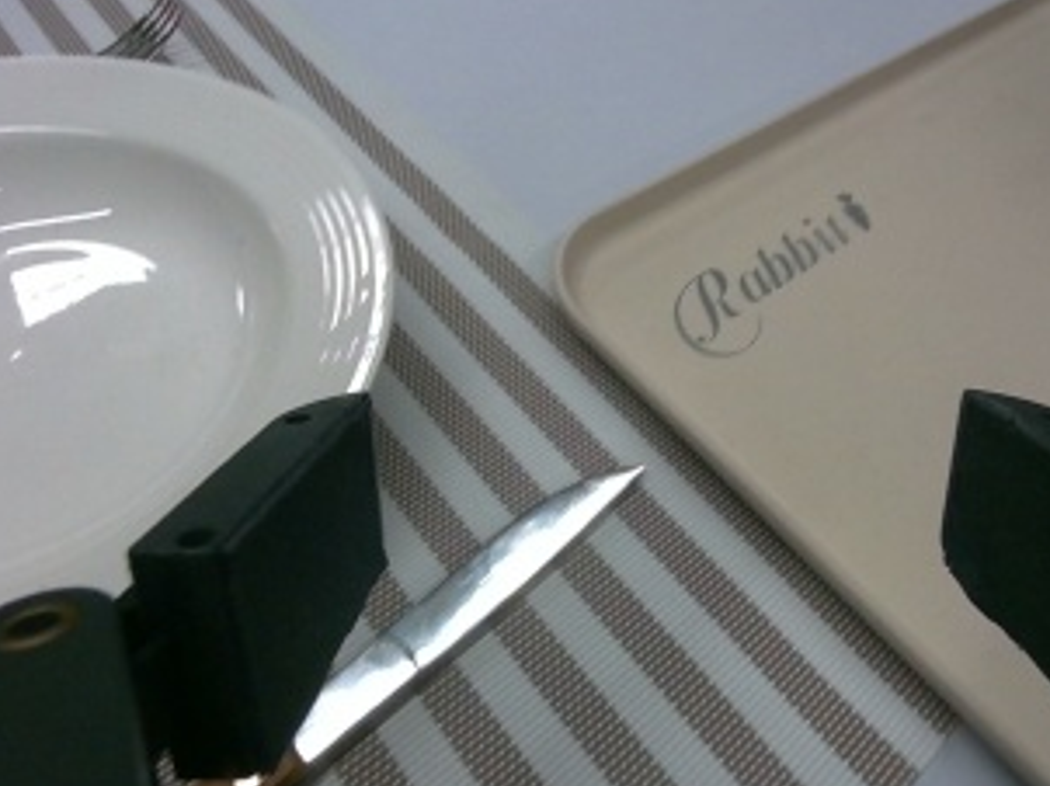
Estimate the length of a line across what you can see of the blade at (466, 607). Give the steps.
True size ≈ 1.4 cm
Endpoints: (445, 583), (481, 625)
Size in the image = √((481 − 445)² + (625 − 583)²) = 55 px
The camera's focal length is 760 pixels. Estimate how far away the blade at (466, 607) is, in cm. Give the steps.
Distance = focal length × true size ÷ size in the image = 760 × 1.4 ÷ 55 = 19.3 cm
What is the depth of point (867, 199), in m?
0.292
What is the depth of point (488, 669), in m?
0.181
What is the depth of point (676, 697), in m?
0.181
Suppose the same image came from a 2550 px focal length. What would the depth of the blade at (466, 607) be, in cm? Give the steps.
Distance = focal length × true size ÷ size in the image = 2550 × 1.4 ÷ 55 = 64.9 cm
